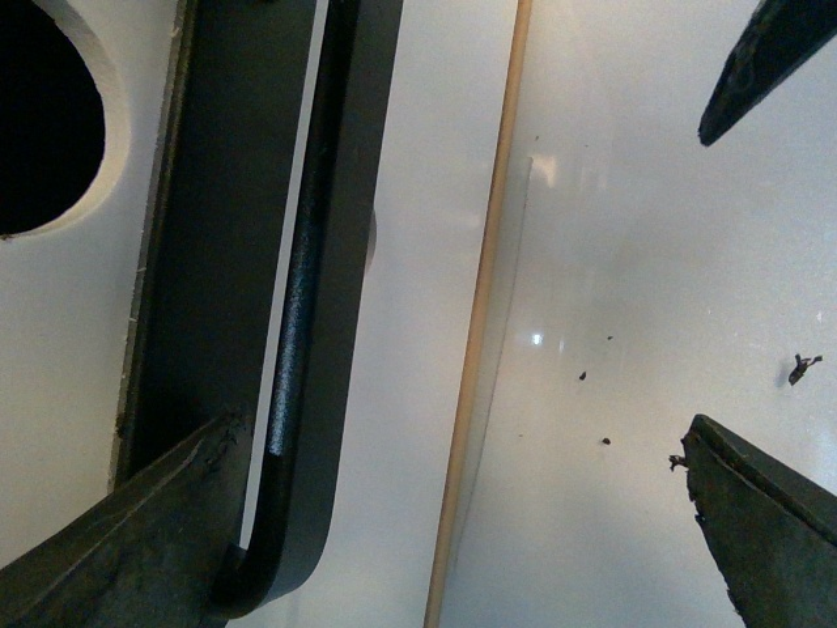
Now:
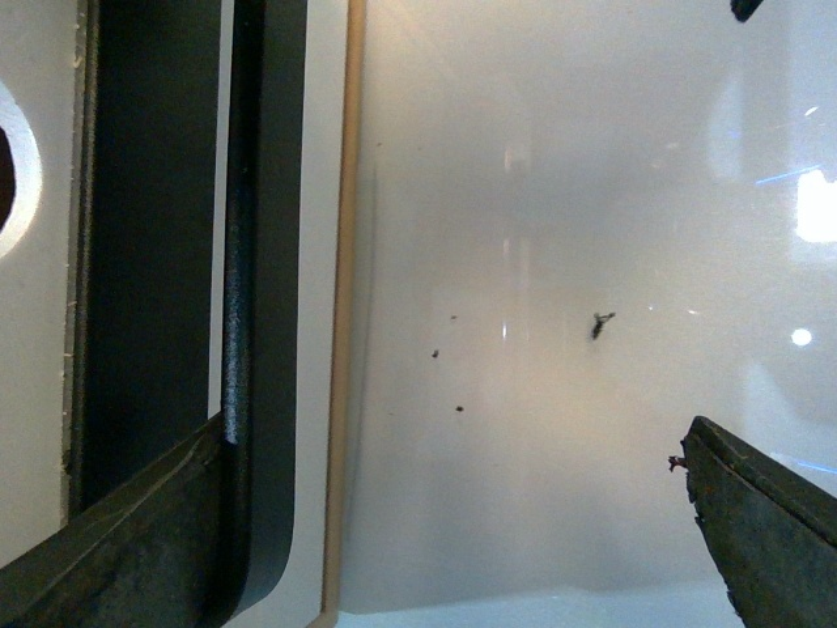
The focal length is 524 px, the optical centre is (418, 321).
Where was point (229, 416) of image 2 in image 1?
on the gripper
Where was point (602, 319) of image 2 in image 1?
[804, 362]
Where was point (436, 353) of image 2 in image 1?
[583, 376]
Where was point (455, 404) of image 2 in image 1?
[601, 436]
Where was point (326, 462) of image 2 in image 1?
[443, 481]
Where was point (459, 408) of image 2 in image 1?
[606, 441]
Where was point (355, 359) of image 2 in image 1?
[484, 370]
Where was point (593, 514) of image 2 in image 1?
hidden
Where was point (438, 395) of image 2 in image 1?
[581, 424]
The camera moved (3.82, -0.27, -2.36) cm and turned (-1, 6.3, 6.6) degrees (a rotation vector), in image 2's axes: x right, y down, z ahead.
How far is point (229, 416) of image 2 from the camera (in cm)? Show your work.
Match in image 1: it moves with the camera, so can't triangulate
Estimated depth ≈ 8.4 cm
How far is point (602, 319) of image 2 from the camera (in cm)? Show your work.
Match in image 1: (804, 362)
Lens distortion: small
With the camera's turn undone = (804, 362) rotated by (1, -6.3, -6.6) degrees = (723, 312)
Parallax in x = 723 - 602 = 121 px
Pixels from centre = 723 - 418 = 305 px
Depth = (focal length * move right - pixels from centre * move ahead) / parallax = (524 * 3.82 - 305 * (-2.36)) / 121 = (2001.68 - (-719.8)) / 121 = 2721.48 / 121 = 22.5 cm
